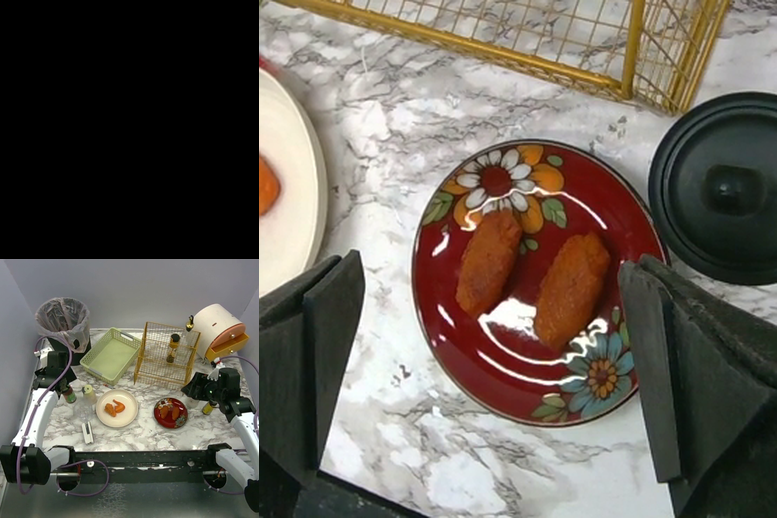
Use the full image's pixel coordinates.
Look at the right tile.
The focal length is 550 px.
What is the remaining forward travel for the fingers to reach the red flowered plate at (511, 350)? roughly 0.056 m
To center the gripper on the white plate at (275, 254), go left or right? left
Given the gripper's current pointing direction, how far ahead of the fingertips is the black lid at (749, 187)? roughly 0.009 m
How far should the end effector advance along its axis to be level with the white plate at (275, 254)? roughly 0.158 m
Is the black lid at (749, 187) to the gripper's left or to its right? right
